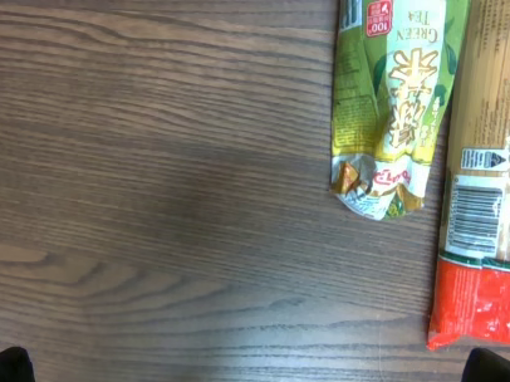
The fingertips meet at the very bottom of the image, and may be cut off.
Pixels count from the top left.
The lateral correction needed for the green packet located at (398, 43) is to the right.
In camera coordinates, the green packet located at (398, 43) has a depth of 18.7 cm.
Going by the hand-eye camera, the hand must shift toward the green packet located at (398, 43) up.
